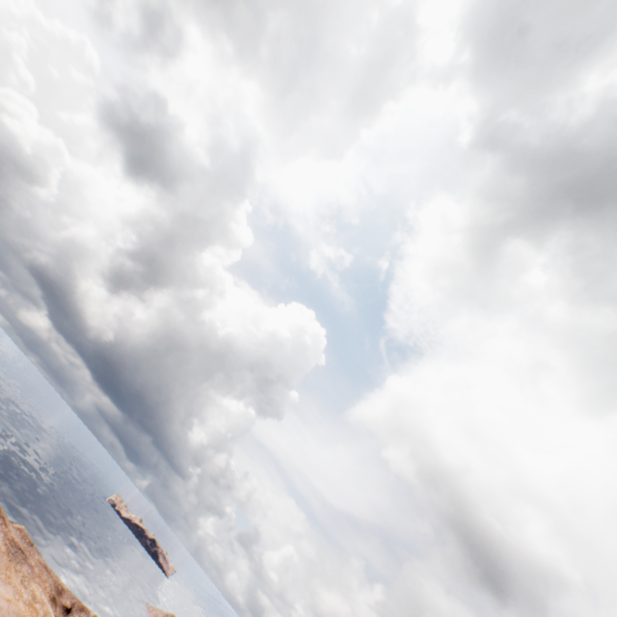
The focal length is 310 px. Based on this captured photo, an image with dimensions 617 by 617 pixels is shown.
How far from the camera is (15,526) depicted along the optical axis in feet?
104

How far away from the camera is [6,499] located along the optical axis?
61.3 metres

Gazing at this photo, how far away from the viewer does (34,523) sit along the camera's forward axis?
213ft

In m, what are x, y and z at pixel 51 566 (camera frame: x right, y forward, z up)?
(-48.88, 58.69, -49.06)

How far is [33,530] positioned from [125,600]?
116ft

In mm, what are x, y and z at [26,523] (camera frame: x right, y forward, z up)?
(-56386, 61688, -43085)

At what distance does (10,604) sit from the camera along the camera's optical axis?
22531 millimetres

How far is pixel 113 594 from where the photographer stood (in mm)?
74750

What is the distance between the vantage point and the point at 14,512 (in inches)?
2393

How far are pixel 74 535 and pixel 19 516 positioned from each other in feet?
81.9

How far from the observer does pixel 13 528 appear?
3027 centimetres

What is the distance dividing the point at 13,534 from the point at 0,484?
5297cm

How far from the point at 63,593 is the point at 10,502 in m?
42.7

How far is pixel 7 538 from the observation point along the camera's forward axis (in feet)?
87.3

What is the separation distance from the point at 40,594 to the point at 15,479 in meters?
64.5

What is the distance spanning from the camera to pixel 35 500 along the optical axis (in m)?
73.1

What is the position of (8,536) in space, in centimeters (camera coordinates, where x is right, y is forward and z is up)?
(-2625, 2697, -1993)

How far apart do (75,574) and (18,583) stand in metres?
57.7
